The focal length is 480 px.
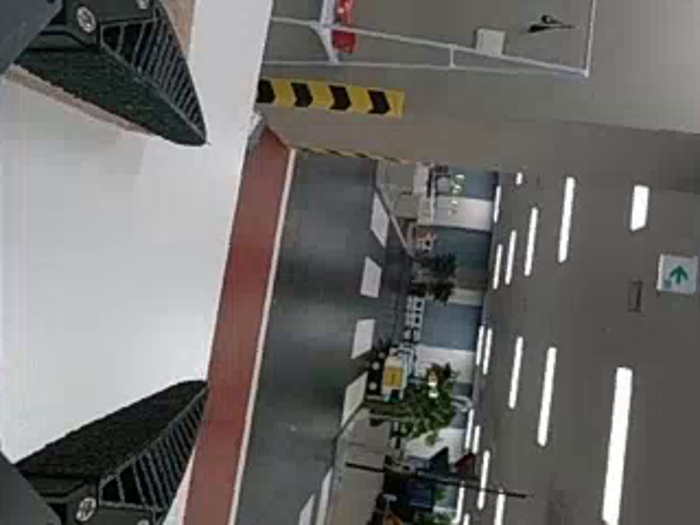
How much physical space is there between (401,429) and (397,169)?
5.08 meters

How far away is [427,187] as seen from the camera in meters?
9.29

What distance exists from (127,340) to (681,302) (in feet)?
11.69

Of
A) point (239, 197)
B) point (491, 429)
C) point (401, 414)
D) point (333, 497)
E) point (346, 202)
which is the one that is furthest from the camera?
point (491, 429)

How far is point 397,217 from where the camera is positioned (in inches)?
379.81

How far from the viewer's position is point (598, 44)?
2072 mm

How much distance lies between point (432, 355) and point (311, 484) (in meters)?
8.28

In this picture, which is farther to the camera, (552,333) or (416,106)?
(552,333)

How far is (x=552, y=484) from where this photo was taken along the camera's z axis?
5384 mm

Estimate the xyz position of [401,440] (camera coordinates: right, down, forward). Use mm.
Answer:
(1099, 3758, 9949)

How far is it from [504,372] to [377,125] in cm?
799.3

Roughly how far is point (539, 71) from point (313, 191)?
213.8cm

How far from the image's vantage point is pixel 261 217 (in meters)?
2.89

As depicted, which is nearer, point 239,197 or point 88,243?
point 88,243

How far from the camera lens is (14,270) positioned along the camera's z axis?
1.069 feet

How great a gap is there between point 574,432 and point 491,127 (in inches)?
157.09

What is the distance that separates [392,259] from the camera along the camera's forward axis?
381.01 inches

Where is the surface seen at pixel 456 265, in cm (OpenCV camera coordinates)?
(306.4, 9.4, 1344.3)

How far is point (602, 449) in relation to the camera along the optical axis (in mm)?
4055

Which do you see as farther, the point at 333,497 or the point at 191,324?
the point at 333,497

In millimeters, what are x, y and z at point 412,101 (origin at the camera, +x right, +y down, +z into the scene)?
(296, -756, 2208)

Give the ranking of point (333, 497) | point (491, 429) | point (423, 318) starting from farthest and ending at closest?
point (423, 318) > point (491, 429) > point (333, 497)

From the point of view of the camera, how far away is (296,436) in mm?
4205
